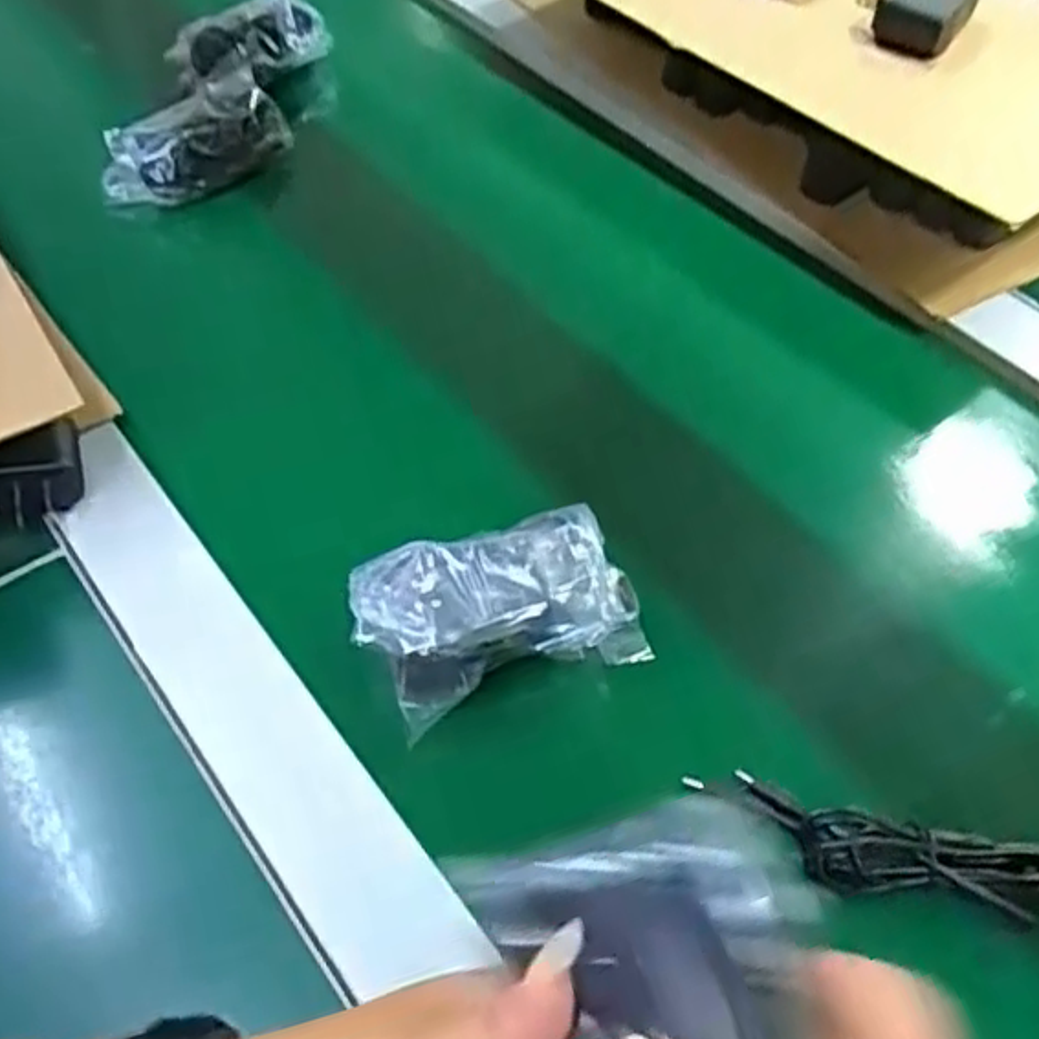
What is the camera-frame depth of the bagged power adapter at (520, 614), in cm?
46.2
